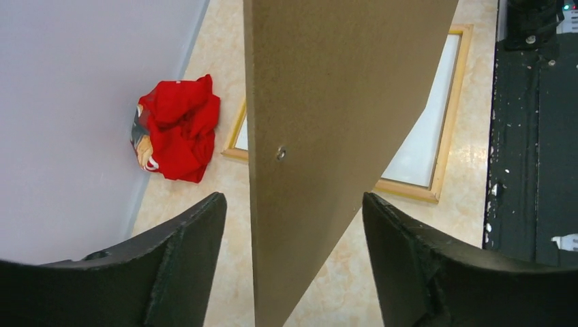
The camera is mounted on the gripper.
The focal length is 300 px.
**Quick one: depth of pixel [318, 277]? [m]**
0.513 meters.

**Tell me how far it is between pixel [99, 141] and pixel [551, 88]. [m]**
0.854 meters.

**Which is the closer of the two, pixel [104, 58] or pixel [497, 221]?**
Pixel [497, 221].

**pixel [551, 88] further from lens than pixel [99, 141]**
Nope.

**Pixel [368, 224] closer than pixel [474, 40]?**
Yep.

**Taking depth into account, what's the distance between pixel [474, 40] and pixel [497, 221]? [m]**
0.331 meters.

